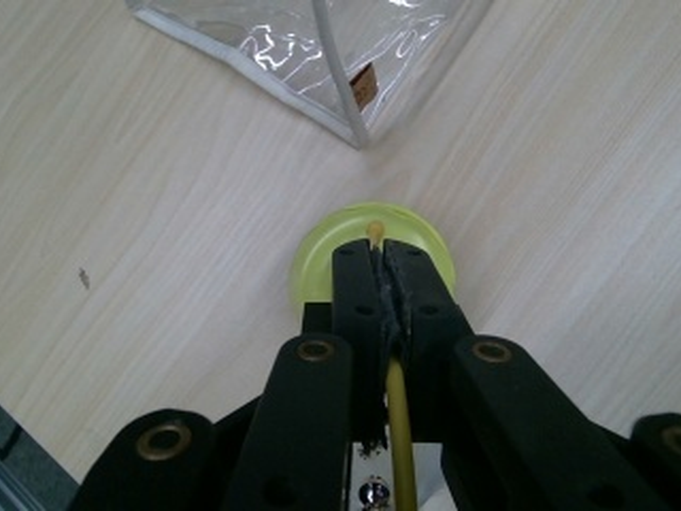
Comparing the spot at [250, 328] with the spot at [518, 394], the nearer to the camera is the spot at [518, 394].
As the crow flies, the spot at [518, 394] to the spot at [543, 211] is 24.1 cm.
The estimated depth of the spot at [543, 211] from the camera is 27.8 cm.
Looking through the camera, the spot at [207, 45] is about 31.5 cm away.
